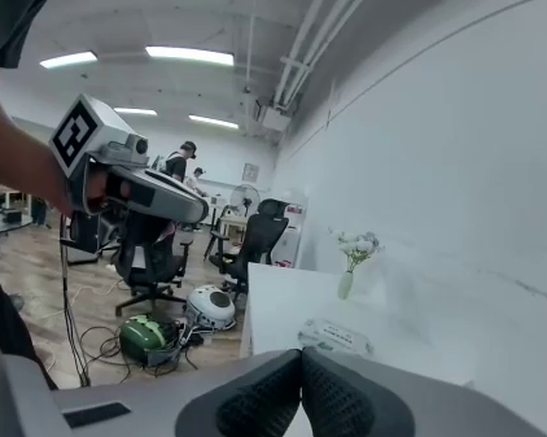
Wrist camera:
Taking depth into account, the spot at column 424, row 164 and the spot at column 379, row 267 are 22.5 inches apart.
Relative to the camera, the spot at column 385, row 278 sits at a depth of 33.2 inches.
For the spot at column 423, row 293 versus the spot at column 206, row 289, closer to the camera is the spot at column 423, row 293.
A straight line from the spot at column 218, row 182 to the spot at column 206, row 289 would be 164.0 inches long.
